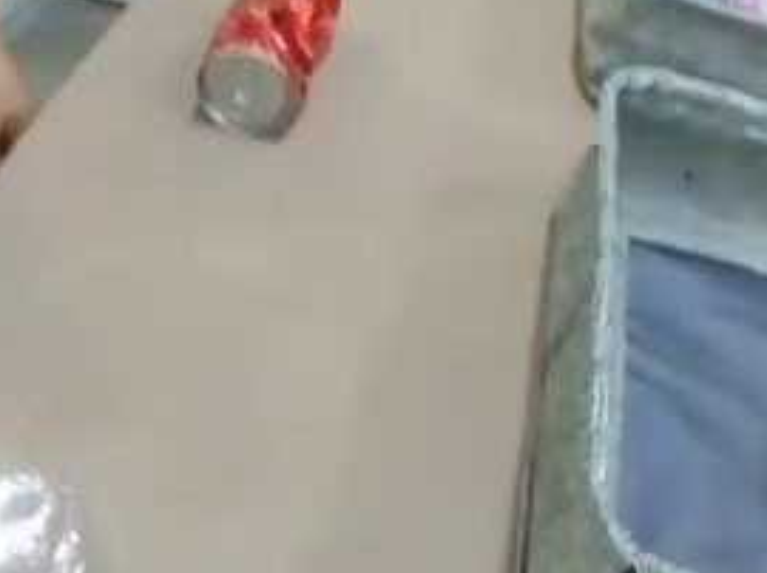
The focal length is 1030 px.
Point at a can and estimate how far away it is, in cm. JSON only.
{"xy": [274, 41], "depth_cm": 50.7}
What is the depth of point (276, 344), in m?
0.44
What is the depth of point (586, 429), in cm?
30.5
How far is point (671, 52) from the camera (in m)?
0.52
